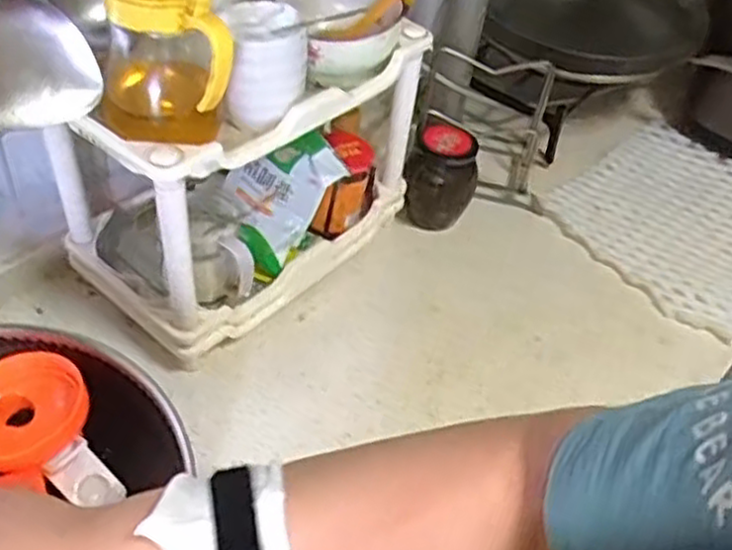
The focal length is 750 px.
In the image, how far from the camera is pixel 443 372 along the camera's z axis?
765 millimetres

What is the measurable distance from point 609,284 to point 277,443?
17.30 inches

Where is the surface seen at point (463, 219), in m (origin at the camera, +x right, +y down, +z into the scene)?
(0.122, -0.070, 0.932)

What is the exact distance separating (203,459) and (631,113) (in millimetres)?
823

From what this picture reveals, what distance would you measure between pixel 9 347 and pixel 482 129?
0.731 m

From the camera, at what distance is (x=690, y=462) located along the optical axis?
0.913ft

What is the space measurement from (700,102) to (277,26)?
67.0 cm

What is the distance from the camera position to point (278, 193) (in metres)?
0.758

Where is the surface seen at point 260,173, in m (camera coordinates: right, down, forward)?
(-0.108, -0.104, 0.762)

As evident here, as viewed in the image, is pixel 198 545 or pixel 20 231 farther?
pixel 20 231

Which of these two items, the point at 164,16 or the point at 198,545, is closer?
the point at 198,545

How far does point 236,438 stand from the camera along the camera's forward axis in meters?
0.692

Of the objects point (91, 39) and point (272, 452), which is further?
point (272, 452)

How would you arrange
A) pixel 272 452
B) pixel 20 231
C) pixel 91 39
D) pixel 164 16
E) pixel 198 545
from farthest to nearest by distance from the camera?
pixel 20 231 → pixel 272 452 → pixel 91 39 → pixel 164 16 → pixel 198 545

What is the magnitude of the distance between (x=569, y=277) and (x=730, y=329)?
0.184 meters

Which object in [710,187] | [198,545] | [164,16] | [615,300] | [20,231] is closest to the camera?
[198,545]

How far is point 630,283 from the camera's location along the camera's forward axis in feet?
2.897

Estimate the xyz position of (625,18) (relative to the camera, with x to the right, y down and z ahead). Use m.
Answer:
(0.364, -0.360, 1.046)

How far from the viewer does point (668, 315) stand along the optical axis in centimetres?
85.7

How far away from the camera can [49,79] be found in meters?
0.557

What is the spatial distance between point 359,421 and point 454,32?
0.582 meters

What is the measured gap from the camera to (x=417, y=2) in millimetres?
942

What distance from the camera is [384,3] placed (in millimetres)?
731
